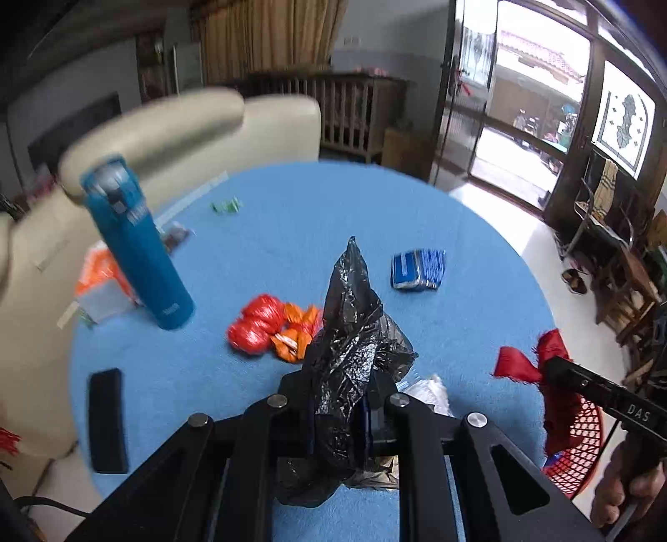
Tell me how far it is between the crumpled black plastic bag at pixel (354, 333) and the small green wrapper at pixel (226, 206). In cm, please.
49.9 cm
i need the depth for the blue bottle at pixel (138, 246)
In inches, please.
8.3 in
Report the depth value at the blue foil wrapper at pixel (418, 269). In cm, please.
35.6 cm
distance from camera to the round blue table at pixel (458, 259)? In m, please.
0.413 m
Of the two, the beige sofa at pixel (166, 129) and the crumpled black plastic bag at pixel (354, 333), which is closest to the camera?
The crumpled black plastic bag
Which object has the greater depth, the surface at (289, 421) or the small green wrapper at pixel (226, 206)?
The small green wrapper at pixel (226, 206)
